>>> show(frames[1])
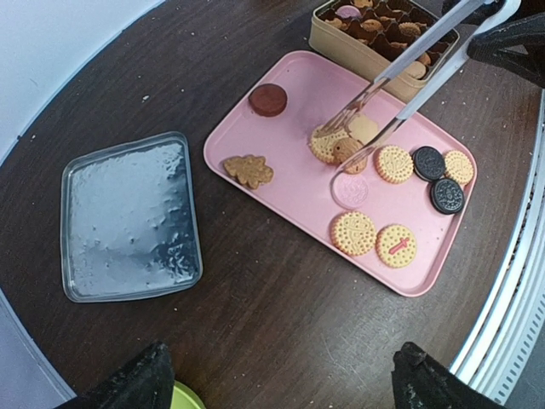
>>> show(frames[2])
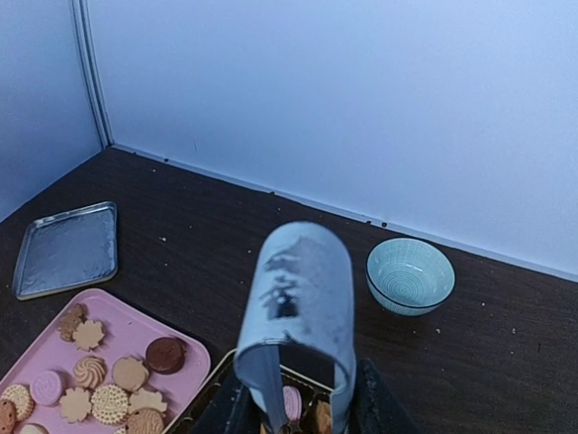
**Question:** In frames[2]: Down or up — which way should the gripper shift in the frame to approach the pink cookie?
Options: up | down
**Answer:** down

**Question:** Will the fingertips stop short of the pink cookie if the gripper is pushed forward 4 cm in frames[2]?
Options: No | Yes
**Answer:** Yes

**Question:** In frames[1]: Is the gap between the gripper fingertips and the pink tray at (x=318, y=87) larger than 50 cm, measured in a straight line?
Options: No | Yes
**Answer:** No

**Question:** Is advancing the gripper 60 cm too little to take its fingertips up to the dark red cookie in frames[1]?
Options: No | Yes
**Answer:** No

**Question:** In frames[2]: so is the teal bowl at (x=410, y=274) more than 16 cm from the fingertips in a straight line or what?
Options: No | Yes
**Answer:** Yes

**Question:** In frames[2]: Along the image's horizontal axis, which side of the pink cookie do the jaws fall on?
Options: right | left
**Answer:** right

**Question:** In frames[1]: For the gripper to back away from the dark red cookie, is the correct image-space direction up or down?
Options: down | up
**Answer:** down

